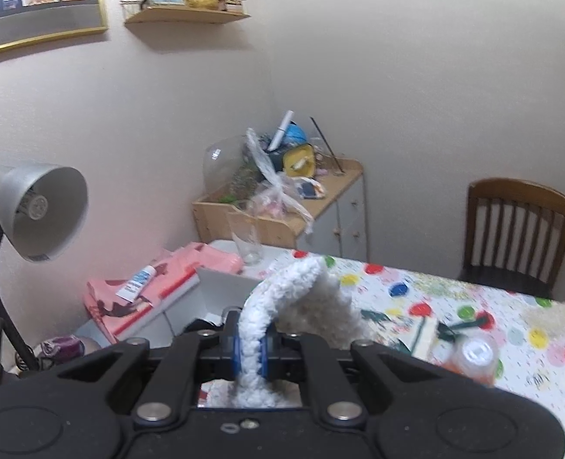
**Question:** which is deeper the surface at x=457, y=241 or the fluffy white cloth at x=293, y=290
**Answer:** surface at x=457, y=241

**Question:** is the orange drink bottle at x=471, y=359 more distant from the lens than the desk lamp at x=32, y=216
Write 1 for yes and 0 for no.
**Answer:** 0

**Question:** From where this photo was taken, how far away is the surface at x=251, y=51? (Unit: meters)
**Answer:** 1.112

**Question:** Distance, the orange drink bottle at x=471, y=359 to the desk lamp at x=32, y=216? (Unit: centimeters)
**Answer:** 51.3

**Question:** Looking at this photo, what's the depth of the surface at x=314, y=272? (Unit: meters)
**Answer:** 0.143

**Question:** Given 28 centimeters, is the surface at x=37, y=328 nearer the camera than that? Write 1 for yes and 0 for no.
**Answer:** 0

